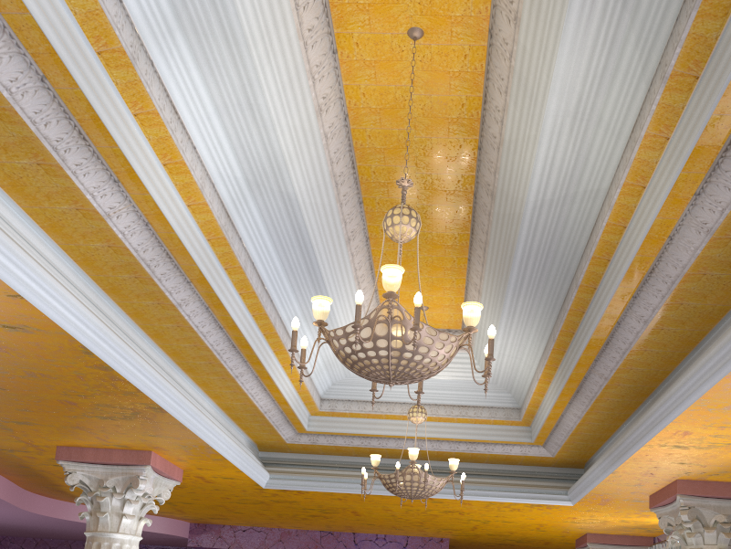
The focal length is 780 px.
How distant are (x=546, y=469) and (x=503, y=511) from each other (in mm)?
872

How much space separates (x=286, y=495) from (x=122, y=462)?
9.43 ft

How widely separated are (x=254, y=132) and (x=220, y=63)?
60 cm

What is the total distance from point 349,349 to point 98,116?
1.61 meters

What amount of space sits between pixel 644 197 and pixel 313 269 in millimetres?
2920

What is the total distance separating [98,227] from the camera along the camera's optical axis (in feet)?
16.0

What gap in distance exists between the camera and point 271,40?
4.56 metres

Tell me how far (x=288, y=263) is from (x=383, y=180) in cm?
101

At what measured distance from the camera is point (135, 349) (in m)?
5.96

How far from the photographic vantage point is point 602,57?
13.9 ft

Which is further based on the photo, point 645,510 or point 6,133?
point 645,510

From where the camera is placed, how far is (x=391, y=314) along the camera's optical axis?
386 cm

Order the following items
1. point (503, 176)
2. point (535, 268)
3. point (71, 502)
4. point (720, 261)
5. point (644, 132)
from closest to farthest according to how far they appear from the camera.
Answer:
1. point (644, 132)
2. point (720, 261)
3. point (503, 176)
4. point (535, 268)
5. point (71, 502)

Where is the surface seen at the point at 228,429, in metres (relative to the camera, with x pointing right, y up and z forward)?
(-1.56, -1.73, 8.79)

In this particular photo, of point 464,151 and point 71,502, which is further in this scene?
point 71,502

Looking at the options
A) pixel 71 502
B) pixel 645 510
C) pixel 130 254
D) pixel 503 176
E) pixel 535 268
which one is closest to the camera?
pixel 130 254

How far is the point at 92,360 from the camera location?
17.7 feet

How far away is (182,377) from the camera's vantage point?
24.6 feet

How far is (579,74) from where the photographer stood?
4375 millimetres

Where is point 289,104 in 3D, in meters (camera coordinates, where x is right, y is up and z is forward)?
(-0.44, 0.95, 5.02)

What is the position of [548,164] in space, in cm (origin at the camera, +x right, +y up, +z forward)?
(112, 64, 511)

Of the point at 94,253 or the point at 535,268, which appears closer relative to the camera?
the point at 94,253

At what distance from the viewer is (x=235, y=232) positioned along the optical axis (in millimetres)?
5798
